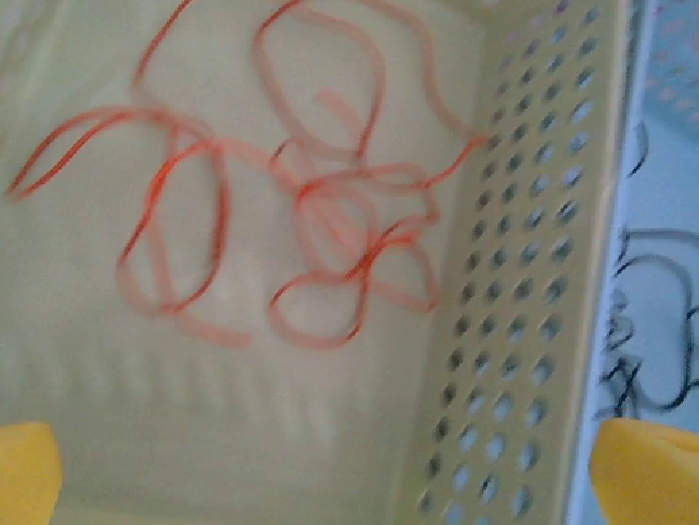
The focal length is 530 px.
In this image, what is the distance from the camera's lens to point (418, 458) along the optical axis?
0.754ft

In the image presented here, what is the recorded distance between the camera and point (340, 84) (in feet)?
0.797

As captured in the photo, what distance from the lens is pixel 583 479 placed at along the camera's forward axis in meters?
0.173

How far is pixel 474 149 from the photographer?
265 mm

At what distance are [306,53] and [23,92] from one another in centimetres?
11.8

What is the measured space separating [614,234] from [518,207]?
0.044 metres

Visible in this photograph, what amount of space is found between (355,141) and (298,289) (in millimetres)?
74

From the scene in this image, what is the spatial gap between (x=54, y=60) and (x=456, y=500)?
22.5 centimetres

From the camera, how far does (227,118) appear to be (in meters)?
0.217

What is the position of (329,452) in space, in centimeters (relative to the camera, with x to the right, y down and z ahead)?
(-0.8, 7.9, 22.2)

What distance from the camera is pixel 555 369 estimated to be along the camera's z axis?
0.187 metres

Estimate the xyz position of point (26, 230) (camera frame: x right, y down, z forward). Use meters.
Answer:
(-0.115, -0.011, 0.180)

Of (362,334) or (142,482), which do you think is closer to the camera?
(142,482)

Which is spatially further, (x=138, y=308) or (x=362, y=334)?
(x=362, y=334)

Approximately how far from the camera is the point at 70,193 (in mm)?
188

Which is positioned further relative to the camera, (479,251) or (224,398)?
(479,251)

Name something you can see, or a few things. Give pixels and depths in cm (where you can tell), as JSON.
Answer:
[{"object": "green basket", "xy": [530, 262], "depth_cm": 21.5}, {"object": "orange cable", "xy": [309, 185]}]

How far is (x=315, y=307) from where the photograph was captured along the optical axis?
0.225 meters
